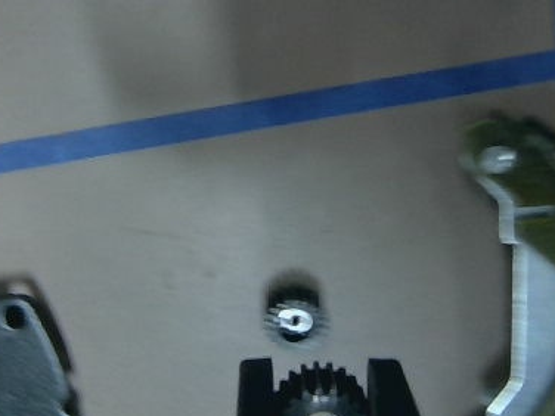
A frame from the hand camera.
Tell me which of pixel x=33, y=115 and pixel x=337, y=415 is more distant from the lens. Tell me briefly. Pixel x=33, y=115.
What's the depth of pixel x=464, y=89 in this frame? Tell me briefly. 22.1 centimeters from the camera.
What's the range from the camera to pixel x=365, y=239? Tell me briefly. 24.1 centimeters from the camera.
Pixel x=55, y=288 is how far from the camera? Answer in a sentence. Its depth is about 24.1 centimeters.
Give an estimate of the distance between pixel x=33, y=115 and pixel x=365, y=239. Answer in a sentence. The distance is about 11.9 centimeters.
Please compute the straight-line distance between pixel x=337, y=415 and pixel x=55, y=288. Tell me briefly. Straight line: 12.8 centimeters.
